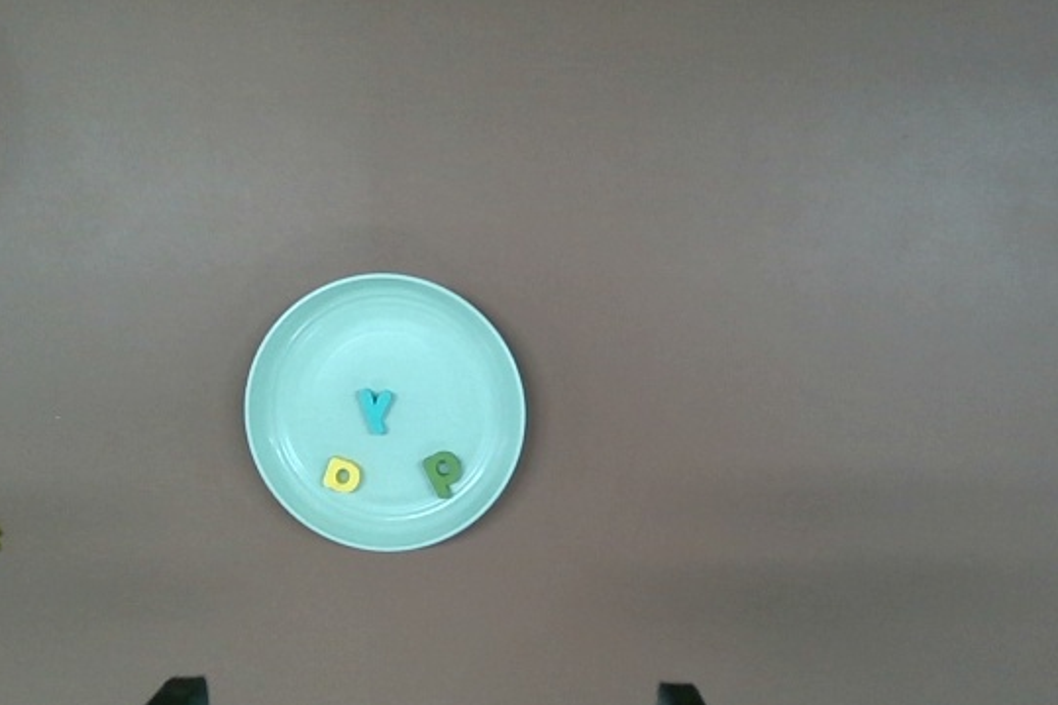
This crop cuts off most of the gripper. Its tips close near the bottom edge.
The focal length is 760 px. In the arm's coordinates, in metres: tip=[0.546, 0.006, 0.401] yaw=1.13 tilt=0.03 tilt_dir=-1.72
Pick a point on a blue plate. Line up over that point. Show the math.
Blue plate: pixel (381, 391)
Spot straight below the gripper: (484, 437)
Error right in the image ≈ -0.075 m
Error up in the image ≈ 0.034 m
Image right, in the arm's axes = (cos(yaw), sin(yaw)) = (cos(1.13), sin(1.13)) = (0.427, 0.904)
Image up, in the arm's axes = (-sin(yaw), cos(yaw)) = (-0.904, 0.427)
Move = error right · image right + error up · image up = -0.075 · (0.427, 0.904) + 0.034 · (-0.904, 0.427) = (-0.063, -0.053) m
New position = tip + move = (0.546, 0.006) + (-0.063, -0.053) = (0.483, -0.047) m
Distance to move = √((-0.063)² + (-0.053)²) = 0.082 m
Lined up already (within 0.02 m)? 0.082 ≥ 0.02, so no
